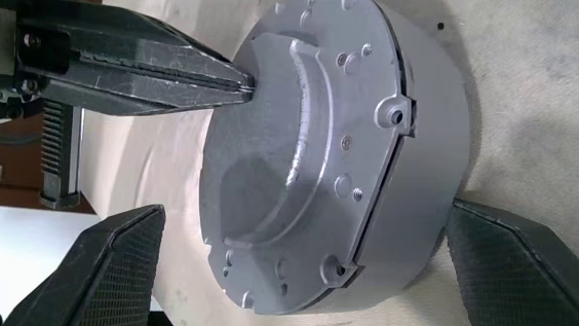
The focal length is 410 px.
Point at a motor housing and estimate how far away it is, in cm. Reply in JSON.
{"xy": [424, 169], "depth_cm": 8.6}
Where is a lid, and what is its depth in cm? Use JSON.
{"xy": [302, 148], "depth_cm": 9.9}
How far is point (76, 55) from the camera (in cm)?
12.6
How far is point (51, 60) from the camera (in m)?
0.127
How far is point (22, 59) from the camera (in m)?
0.127
